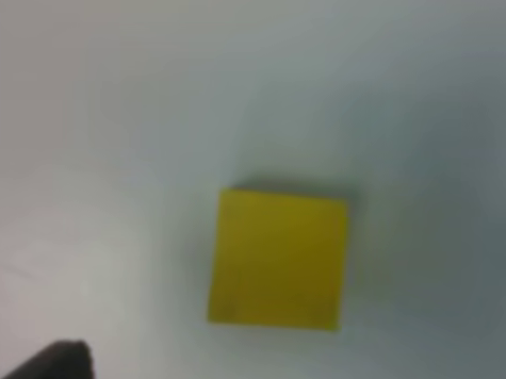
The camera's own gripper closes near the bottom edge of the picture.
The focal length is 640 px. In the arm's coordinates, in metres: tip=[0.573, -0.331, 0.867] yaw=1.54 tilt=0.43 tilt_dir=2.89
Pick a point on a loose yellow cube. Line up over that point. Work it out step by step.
Loose yellow cube: pixel (279, 258)
Going straight down, the gripper lands at: (314, 315)
Offset right in the image ≈ -0.010 m
Offset up in the image ≈ 0.017 m
Image right, in the arm's axes = (cos(yaw), sin(yaw)) = (cos(1.54), sin(1.54)) = (0.031, 1.000)
Image up, in the arm's axes = (-sin(yaw), cos(yaw)) = (-1.000, 0.031)
Move = offset right × image right + offset up × image up = -0.010 × (0.031, 1.000) + 0.017 × (-1.000, 0.031) = (-0.017, -0.009) m
New position = tip + move = (0.573, -0.331) + (-0.017, -0.009) = (0.556, -0.340) m
Distance to move = √((-0.017)² + (-0.009)²) = 0.019 m
Already lined up (within 0.02 m)? 0.019 < 0.02, so yes
